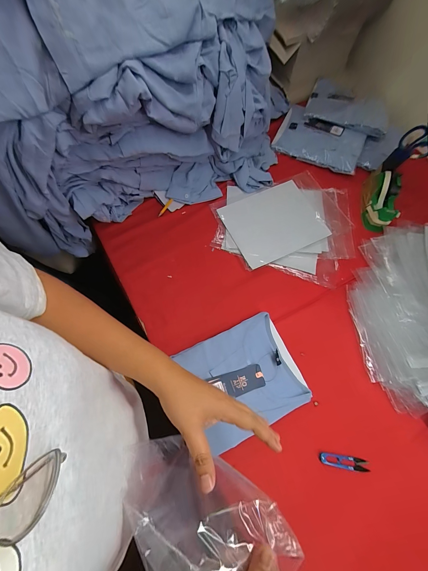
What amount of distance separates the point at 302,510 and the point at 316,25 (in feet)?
3.995

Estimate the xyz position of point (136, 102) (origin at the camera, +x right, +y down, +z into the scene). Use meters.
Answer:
(-0.138, -0.328, 0.438)

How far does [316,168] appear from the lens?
76.9cm

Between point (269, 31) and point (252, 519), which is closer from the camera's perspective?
point (252, 519)

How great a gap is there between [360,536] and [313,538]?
9.2 centimetres

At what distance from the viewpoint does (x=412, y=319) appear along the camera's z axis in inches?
22.01

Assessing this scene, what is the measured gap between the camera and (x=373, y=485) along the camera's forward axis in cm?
49.3

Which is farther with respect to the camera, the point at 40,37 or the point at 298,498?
the point at 298,498

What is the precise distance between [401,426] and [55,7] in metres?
1.005

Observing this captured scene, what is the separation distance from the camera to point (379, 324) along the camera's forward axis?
571 millimetres

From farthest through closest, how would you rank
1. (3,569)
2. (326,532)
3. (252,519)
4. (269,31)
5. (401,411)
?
(269,31) → (401,411) → (326,532) → (252,519) → (3,569)

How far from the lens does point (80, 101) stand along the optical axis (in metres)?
0.406

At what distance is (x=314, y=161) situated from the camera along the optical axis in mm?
765

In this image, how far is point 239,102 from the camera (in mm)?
555

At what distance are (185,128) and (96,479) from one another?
2.024 feet

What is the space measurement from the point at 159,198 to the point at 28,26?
1.181 ft

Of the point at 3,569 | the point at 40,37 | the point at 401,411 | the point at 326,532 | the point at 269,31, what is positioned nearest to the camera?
the point at 3,569

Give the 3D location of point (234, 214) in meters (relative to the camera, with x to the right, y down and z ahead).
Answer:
(0.058, -0.198, 0.677)

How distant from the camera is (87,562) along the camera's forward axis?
0.635 ft

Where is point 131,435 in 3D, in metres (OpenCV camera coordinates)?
(-0.110, 0.201, 0.327)

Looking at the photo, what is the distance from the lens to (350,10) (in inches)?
27.29

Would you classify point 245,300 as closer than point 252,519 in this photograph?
No

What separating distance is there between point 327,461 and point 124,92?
79.4 centimetres
